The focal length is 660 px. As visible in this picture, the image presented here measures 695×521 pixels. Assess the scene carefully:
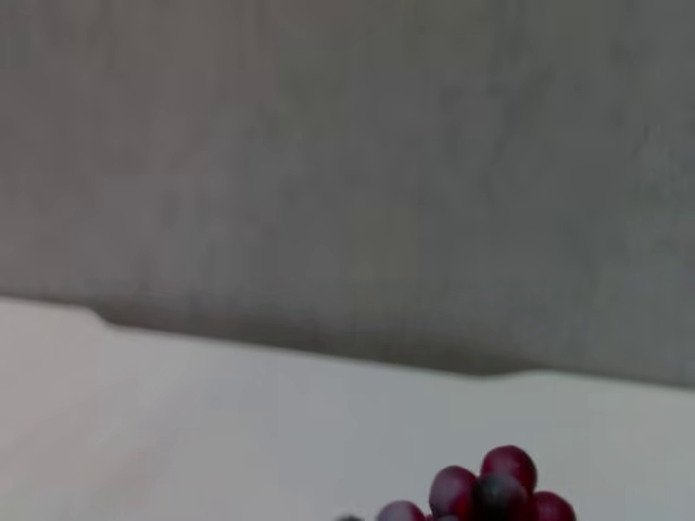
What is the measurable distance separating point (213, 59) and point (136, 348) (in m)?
0.250

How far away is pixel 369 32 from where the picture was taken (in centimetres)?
45.0

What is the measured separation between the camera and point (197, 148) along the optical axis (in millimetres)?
524

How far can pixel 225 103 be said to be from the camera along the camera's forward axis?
1.650 feet

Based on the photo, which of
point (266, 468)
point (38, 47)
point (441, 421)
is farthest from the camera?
point (38, 47)

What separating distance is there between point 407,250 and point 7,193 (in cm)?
36.8

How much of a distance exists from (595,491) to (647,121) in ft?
0.758

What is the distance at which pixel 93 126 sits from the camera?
1.788 feet

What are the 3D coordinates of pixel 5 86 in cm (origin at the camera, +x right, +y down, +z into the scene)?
(-29.2, -14.7, 55.5)

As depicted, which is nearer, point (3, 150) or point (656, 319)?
point (656, 319)

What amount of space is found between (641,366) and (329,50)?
0.318 meters

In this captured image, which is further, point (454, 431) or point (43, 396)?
point (43, 396)

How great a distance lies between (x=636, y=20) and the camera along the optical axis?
1.307ft

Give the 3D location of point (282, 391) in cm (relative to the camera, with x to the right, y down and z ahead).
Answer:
(-5.5, 9.8, 50.0)

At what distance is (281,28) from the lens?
0.468 meters

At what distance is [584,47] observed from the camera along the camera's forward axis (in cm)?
41.3

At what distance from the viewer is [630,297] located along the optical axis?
0.464 meters

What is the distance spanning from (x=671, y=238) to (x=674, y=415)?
12.5cm

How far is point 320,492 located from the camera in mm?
401

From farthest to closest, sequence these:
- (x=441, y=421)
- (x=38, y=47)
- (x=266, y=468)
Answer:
(x=38, y=47)
(x=441, y=421)
(x=266, y=468)

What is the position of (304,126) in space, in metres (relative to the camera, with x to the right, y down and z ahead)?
(-0.037, -0.101, 0.490)

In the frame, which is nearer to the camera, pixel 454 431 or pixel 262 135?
pixel 454 431

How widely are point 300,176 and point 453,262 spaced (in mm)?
134
